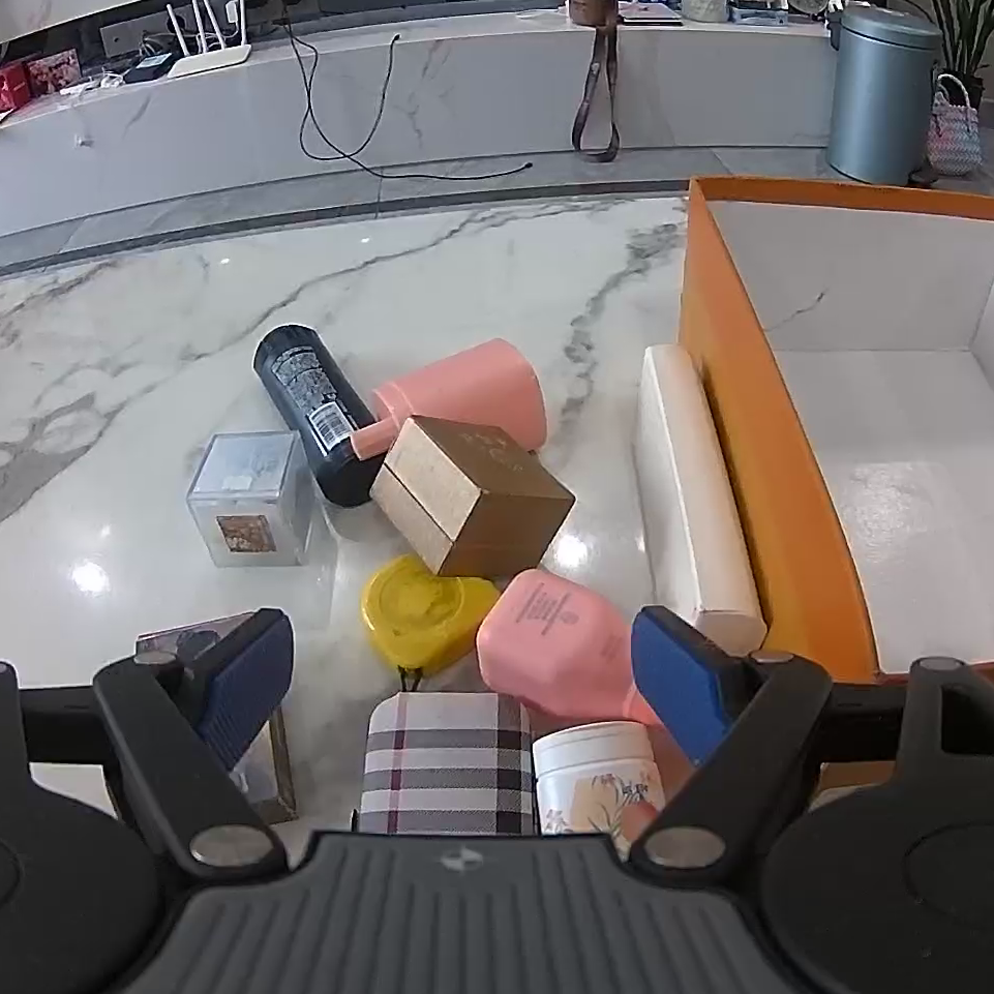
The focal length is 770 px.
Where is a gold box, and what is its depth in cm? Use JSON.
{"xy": [474, 499], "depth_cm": 28.7}
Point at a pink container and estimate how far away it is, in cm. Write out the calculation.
Location: (469, 390)
Opposite edges: (375, 400), (542, 393)
Size in the image = sqrt((542 - 375)**2 + (400 - 393)**2) = 167 px
True size ~ 7.8 cm
Depth = focal length * true size / size in the image = 770 * 7.8 / 167 = 36.0 cm
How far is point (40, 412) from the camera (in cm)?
46.4
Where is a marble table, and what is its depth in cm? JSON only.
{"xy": [65, 390], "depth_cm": 47.9}
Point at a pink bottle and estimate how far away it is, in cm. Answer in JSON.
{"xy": [556, 643], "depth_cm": 26.2}
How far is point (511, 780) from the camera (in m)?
0.245
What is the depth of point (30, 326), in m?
0.556
